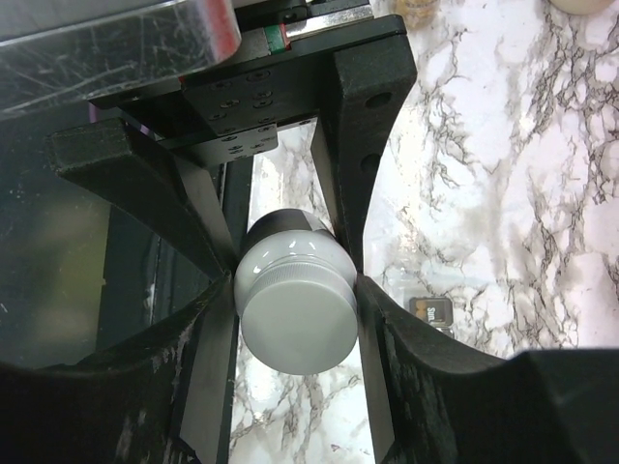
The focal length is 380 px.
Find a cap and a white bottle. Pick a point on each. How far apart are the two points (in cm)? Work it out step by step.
Cap: at (300, 313), depth ≈ 12.1 cm
White bottle: at (295, 277), depth ≈ 11.9 cm
Offset across the image ≈ 1.2 cm
Depth offset = 12.1 - 11.9 = 0.2 cm
Total distance = √(offset across the image² + depth offset²) = √(1.2² + 0.2²) = 1.2 cm
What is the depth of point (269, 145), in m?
0.18
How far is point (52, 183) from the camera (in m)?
0.44
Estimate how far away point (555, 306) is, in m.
0.36
